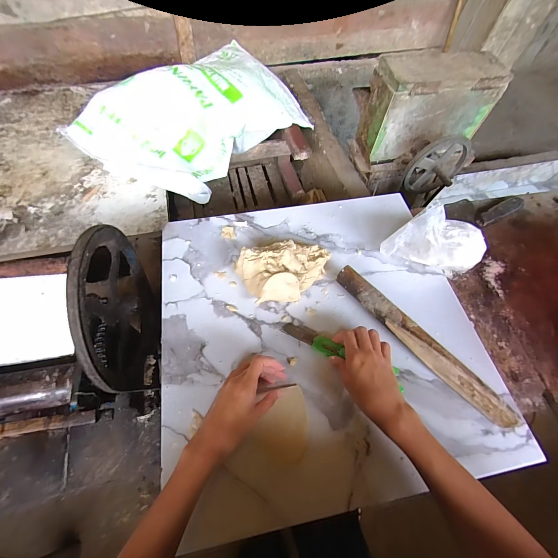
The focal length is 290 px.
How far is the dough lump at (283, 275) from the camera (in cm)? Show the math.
Opposite edges: (235, 269), (330, 256)
Physical size ≈ 16.0 cm
Size in the image = √((330 − 235)² + (269 − 256)²) = 96 px
Distance from the camera = focal length × physical size / size in the image = 290 × 16.0 / 96 = 48.3 cm
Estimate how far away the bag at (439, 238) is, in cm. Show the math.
Opposite edges: (396, 230), (482, 258)
Physical size ≈ 15.1 cm
Size in the image = √((482 − 396)² + (258 − 230)²) = 90 px
Distance from the camera = focal length × physical size / size in the image = 290 × 15.1 / 90 = 48.7 cm
